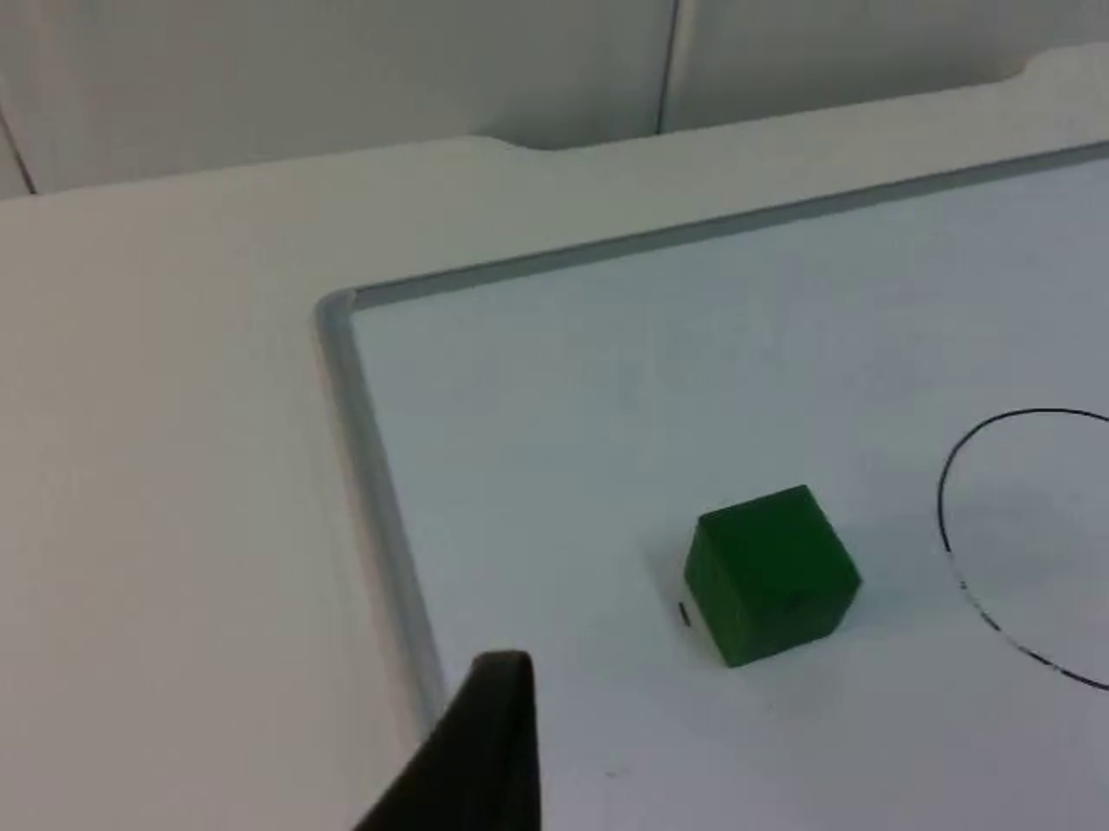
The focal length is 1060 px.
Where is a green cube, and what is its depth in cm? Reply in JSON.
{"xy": [771, 577], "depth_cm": 40.6}
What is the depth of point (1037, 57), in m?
0.768
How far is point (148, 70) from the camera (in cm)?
57.9
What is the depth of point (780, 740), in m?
0.421
